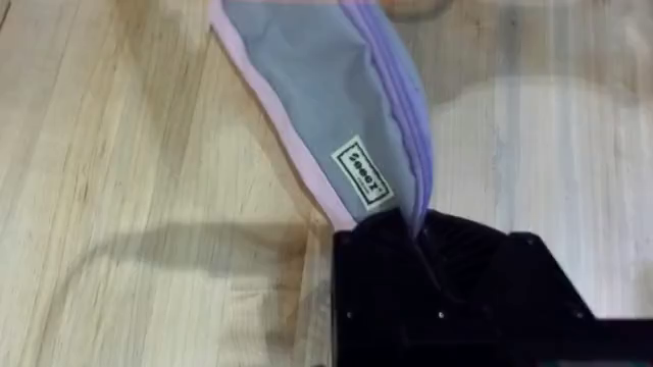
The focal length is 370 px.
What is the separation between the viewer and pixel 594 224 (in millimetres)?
297

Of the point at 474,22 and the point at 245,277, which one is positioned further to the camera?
the point at 474,22

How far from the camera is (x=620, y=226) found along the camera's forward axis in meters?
0.30

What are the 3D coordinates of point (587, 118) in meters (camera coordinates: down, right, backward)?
(-0.058, 0.224, -0.316)

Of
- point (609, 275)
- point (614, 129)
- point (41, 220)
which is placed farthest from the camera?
point (614, 129)

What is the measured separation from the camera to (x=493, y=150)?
0.967ft

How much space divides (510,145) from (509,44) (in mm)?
91

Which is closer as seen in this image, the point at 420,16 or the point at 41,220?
the point at 41,220

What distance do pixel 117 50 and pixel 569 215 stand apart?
1.185ft

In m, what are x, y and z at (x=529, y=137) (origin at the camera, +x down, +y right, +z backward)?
(-0.041, 0.167, -0.303)

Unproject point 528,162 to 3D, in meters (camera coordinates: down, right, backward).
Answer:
(-0.020, 0.164, -0.298)

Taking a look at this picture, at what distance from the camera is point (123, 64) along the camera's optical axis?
0.850 ft

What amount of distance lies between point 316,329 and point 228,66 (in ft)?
0.64

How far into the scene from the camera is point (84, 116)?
9.76 inches

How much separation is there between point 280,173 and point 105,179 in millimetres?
113

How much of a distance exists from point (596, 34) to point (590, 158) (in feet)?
0.40

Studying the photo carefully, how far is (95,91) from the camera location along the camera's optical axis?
25.2 centimetres

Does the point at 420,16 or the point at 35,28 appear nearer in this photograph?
the point at 35,28

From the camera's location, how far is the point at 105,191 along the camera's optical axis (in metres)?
0.24

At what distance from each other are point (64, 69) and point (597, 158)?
0.41 m

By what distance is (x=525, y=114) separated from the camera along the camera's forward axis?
0.31 metres

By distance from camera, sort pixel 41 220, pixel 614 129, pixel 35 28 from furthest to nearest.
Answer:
pixel 614 129 → pixel 35 28 → pixel 41 220

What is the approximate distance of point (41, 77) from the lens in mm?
248
